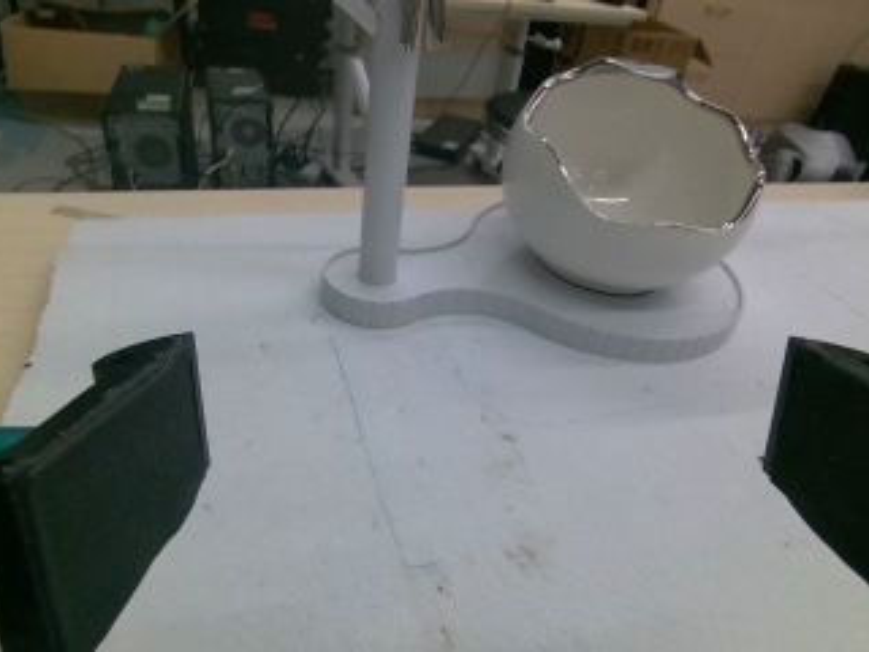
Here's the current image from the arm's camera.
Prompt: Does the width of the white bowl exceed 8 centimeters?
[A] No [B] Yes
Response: B

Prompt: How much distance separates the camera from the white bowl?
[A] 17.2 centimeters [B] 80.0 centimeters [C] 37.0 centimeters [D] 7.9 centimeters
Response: C

